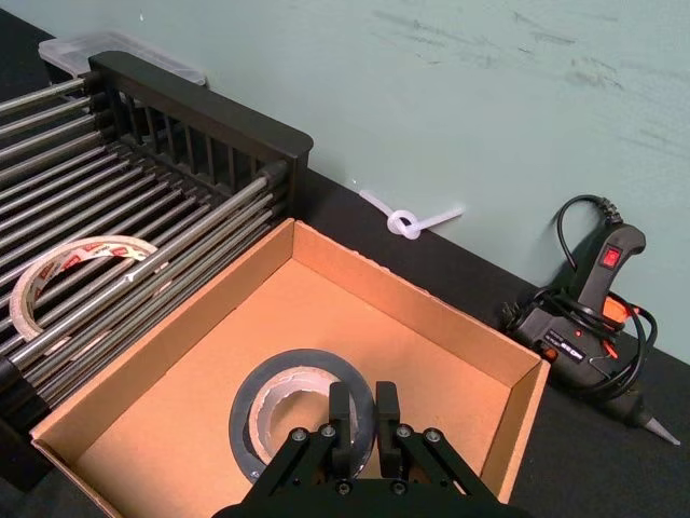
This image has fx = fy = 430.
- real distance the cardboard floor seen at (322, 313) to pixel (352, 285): 0.03 m
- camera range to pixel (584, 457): 0.26 m
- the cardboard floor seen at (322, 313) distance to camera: 0.31 m
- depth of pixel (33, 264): 0.27 m
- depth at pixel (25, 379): 0.18 m
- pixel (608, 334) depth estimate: 0.27 m
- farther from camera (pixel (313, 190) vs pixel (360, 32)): pixel (313, 190)
